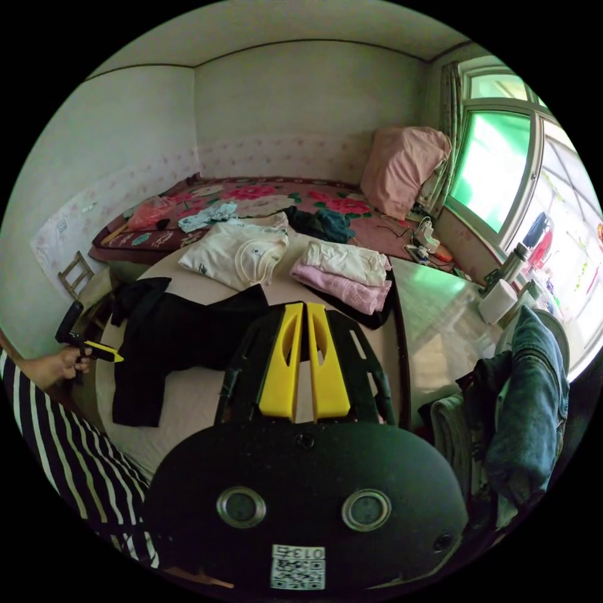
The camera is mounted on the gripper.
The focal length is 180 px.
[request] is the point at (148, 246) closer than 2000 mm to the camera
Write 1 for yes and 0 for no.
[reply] 1
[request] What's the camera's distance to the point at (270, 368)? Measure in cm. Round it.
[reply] About 7 cm.
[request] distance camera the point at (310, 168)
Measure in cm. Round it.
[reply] I'd estimate 210 cm.
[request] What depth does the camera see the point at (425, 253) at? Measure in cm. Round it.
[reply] About 92 cm from the camera.
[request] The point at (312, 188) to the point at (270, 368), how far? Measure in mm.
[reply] Estimated: 2270 mm.
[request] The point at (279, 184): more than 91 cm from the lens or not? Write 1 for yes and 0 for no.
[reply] 1
